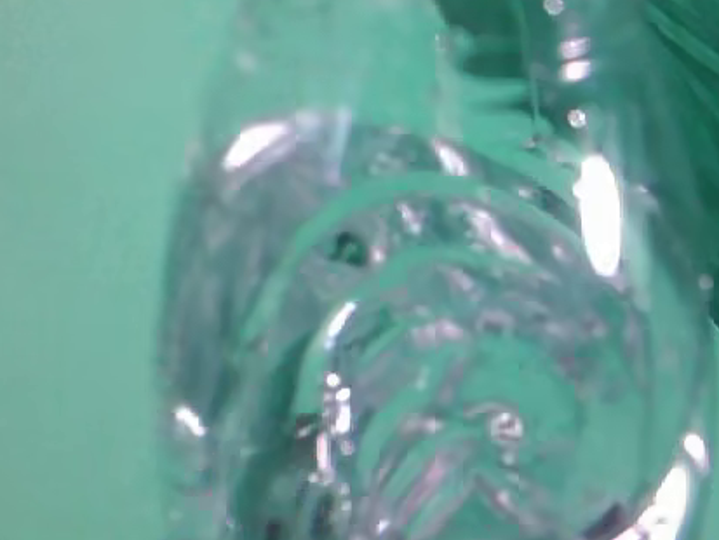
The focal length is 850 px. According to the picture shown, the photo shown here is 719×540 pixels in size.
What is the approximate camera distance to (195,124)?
1.152ft

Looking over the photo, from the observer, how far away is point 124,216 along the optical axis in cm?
31.2

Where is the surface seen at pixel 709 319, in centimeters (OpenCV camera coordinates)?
(18.0, 2.6, 43.3)

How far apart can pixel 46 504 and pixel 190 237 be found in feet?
0.371

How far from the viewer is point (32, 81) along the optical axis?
1.077 feet

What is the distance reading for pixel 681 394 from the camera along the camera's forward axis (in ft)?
1.310

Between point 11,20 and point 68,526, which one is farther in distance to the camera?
point 11,20

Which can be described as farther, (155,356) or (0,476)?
(155,356)

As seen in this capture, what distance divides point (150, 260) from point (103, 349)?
1.54 inches

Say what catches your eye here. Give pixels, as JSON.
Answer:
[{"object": "bottle", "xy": [432, 378]}]

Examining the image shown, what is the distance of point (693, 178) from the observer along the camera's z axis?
1.502 ft

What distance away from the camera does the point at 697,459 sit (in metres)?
0.379

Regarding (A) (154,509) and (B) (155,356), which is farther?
(B) (155,356)

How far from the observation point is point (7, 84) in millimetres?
323

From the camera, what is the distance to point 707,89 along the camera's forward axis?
1.452 ft

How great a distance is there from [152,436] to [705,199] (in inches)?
12.79

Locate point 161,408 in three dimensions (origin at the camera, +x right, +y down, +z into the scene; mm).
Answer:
(-63, 44, 278)
